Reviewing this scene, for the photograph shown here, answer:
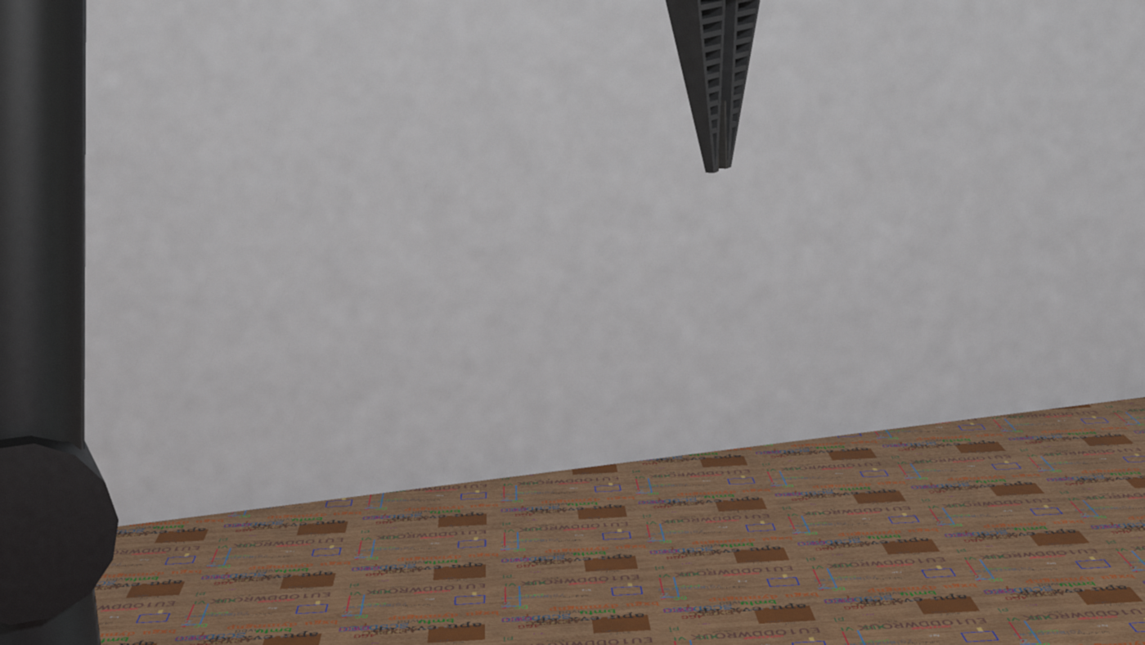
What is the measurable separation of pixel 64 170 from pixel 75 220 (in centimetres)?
2.4

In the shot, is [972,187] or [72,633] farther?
[972,187]

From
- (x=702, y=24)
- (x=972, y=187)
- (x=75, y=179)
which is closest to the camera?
(x=75, y=179)

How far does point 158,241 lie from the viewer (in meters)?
3.44

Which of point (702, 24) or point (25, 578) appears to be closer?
point (25, 578)

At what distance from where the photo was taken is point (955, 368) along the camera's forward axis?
3.94 m

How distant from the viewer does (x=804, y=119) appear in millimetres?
3721

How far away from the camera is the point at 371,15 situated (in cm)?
344.6

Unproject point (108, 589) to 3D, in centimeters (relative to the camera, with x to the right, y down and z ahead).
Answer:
(-83.7, 48.1, 321.0)

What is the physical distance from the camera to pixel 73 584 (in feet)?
2.49

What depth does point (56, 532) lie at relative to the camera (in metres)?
0.75

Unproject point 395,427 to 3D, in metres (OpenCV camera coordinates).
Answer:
(-0.362, 0.215, 3.640)

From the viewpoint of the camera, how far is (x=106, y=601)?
3157 mm

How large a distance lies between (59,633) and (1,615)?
0.111ft

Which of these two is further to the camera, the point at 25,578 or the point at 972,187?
the point at 972,187

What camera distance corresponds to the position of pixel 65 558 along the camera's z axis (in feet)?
2.48

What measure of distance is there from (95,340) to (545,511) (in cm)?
93.7

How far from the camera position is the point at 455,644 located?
290.8cm

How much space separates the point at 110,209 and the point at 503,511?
0.96 meters

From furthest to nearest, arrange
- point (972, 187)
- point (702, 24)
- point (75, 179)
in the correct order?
point (972, 187)
point (702, 24)
point (75, 179)

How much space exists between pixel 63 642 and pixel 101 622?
238.8 cm

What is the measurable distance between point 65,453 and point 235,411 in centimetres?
284.0

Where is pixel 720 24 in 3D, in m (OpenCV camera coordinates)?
(0.086, -0.173, 1.036)
